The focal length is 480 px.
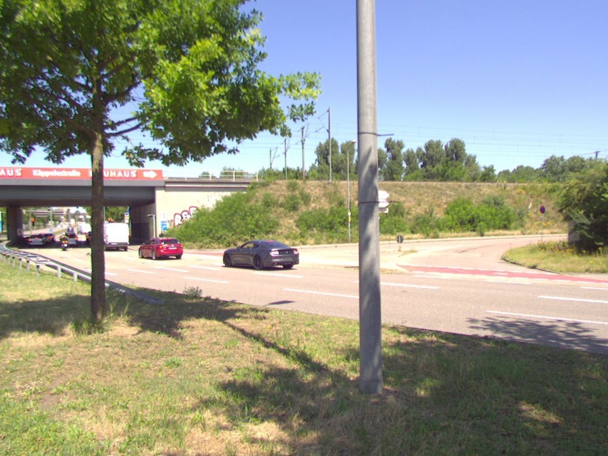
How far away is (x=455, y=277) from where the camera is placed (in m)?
18.5

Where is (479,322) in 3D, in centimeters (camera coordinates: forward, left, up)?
(834, -308, -161)

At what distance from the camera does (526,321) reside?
8354 mm

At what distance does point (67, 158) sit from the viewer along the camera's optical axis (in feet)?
26.7

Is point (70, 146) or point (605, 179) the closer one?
point (70, 146)

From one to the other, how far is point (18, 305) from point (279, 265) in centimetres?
1128

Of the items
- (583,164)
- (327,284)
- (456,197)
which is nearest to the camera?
(327,284)

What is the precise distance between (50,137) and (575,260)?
2259 cm

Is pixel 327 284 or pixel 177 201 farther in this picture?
pixel 177 201

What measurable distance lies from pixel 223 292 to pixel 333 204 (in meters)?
38.0

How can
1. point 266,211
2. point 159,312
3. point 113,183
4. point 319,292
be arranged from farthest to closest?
point 113,183 > point 266,211 > point 319,292 > point 159,312

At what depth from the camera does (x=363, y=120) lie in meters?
4.02

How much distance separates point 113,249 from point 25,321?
122ft

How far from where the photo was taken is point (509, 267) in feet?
78.3

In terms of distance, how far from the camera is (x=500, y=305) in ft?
34.9

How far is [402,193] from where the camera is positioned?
5637 cm

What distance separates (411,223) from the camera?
167ft

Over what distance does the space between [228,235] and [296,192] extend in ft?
34.3

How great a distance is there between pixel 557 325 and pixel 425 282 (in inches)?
321

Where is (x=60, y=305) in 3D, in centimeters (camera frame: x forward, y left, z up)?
(1021, 522, -162)

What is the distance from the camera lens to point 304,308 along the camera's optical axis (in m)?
10.2

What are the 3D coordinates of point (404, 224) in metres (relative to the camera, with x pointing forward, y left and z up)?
(47.62, -10.08, 0.33)

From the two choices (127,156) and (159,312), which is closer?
(127,156)
